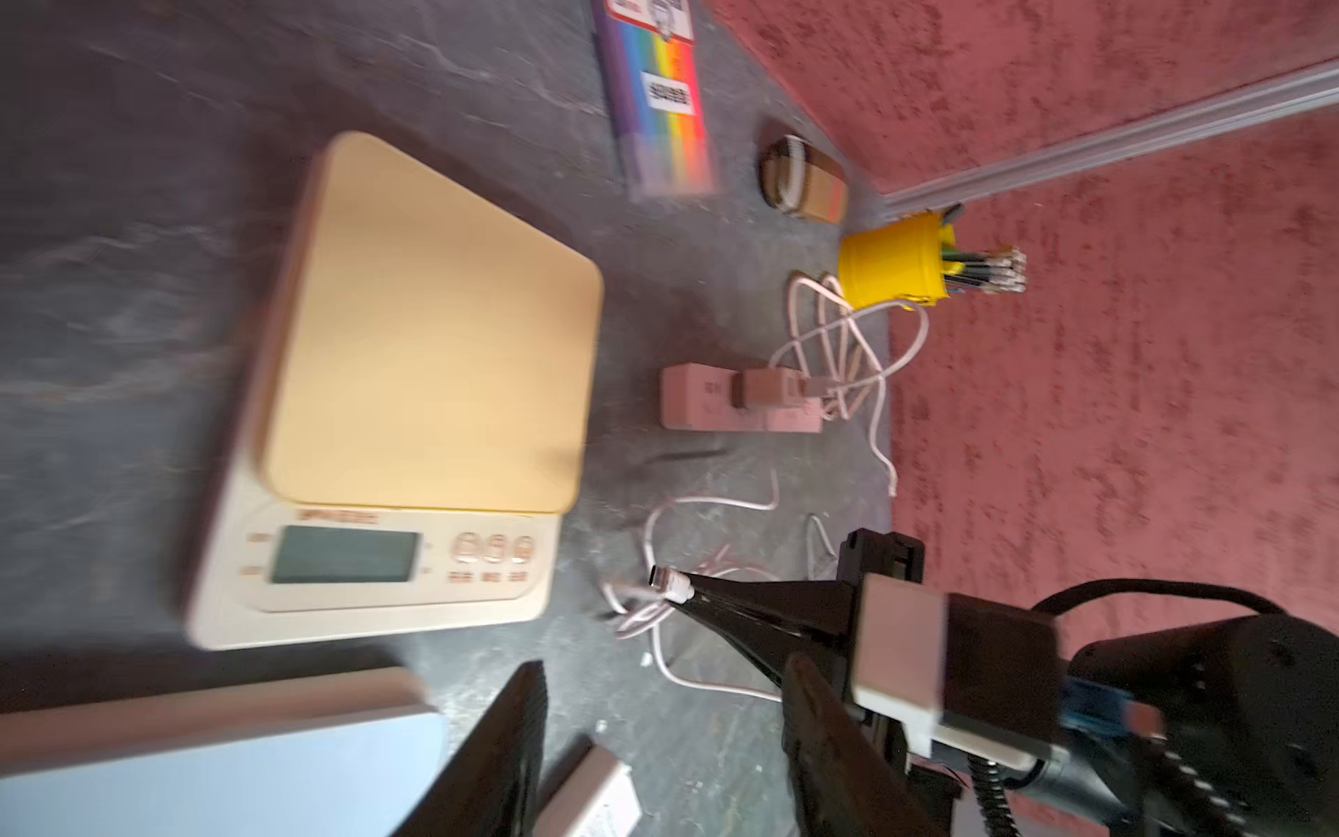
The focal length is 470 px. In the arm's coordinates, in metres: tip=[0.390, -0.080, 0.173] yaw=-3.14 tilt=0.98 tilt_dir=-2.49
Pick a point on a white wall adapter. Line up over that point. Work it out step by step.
White wall adapter: pixel (588, 797)
Going straight down, the gripper lands at: (390, 564)
Error right in the picture ≈ 0.103 m
Error up in the picture ≈ -0.136 m
Picture right, in the arm's axes = (cos(yaw), sin(yaw)) = (cos(-3.14), sin(-3.14)) = (-1.000, -0.002)
Picture up, in the arm's axes = (-sin(yaw), cos(yaw)) = (0.002, -1.000)
Move = error right × picture right + error up × picture up = 0.103 × (-1.000, -0.002) + (-0.136) × (0.002, -1.000) = (-0.103, 0.136) m
New position = tip + move = (0.390, -0.080) + (-0.103, 0.136) = (0.287, 0.056) m
Distance to move = √((-0.103)² + 0.136²) = 0.171 m
Lined up before the move (within 0.02 m)? 0.171 ≥ 0.02, so no
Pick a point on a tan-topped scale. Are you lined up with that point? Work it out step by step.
Tan-topped scale: pixel (435, 326)
Going straight down, the gripper lands at: (390, 564)
Error right in the picture ≈ 0.008 m
Error up in the picture ≈ 0.089 m
Picture right, in the arm's axes = (cos(yaw), sin(yaw)) = (cos(-3.14), sin(-3.14)) = (-1.000, -0.002)
Picture up, in the arm's axes = (-sin(yaw), cos(yaw)) = (0.002, -1.000)
Move = error right × picture right + error up × picture up = 0.008 × (-1.000, -0.002) + 0.089 × (0.002, -1.000) = (-0.008, -0.089) m
New position = tip + move = (0.390, -0.080) + (-0.008, -0.089) = (0.382, -0.169) m
Distance to move = √((-0.008)² + (-0.089)²) = 0.089 m
Lined up (within 0.02 m)? 0.089 ≥ 0.02, so no
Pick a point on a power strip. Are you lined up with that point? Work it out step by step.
Power strip: pixel (725, 406)
Going straight down, the gripper lands at: (390, 564)
Error right in the picture ≈ 0.226 m
Error up in the picture ≈ 0.072 m
Picture right, in the arm's axes = (cos(yaw), sin(yaw)) = (cos(-3.14), sin(-3.14)) = (-1.000, -0.002)
Picture up, in the arm's axes = (-sin(yaw), cos(yaw)) = (0.002, -1.000)
Move = error right × picture right + error up × picture up = 0.226 × (-1.000, -0.002) + 0.072 × (0.002, -1.000) = (-0.226, -0.072) m
New position = tip + move = (0.390, -0.080) + (-0.226, -0.072) = (0.164, -0.152) m
Distance to move = √((-0.226)² + (-0.072)²) = 0.237 m
Lined up (within 0.02 m)? 0.237 ≥ 0.02, so no
